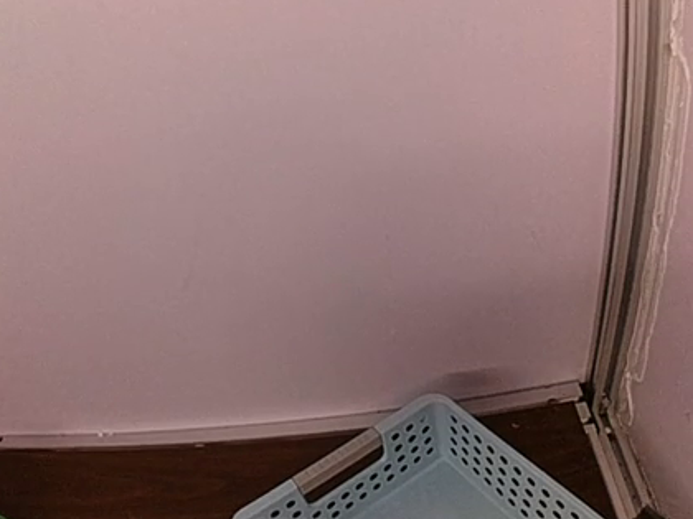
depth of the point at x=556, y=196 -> 43.7 centimetres
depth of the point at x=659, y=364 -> 44.5 centimetres
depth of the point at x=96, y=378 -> 55.7 centimetres
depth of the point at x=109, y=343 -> 52.8 centimetres
